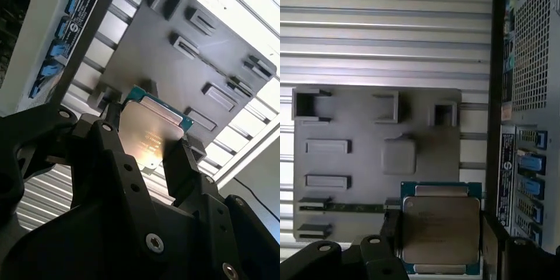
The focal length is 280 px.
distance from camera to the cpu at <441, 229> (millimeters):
157
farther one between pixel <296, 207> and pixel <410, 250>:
pixel <296, 207>
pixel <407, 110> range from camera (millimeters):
369
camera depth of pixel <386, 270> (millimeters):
91
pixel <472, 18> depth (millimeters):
366
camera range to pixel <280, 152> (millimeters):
380
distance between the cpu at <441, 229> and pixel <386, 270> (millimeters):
70
